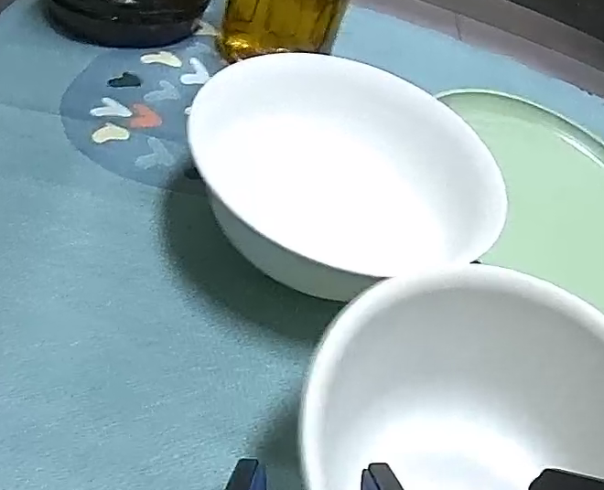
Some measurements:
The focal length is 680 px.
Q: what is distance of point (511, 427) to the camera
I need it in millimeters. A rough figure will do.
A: 197 mm.
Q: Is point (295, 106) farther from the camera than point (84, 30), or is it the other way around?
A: Point (84, 30).
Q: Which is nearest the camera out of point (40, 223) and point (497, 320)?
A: Point (497, 320).
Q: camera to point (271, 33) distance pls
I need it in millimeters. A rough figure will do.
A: 298 mm.
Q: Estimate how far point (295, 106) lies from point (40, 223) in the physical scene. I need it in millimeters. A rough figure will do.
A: 100 mm.
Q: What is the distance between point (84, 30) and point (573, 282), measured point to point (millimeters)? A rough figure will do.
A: 242 mm.
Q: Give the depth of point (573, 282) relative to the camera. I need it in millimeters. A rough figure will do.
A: 271 mm.
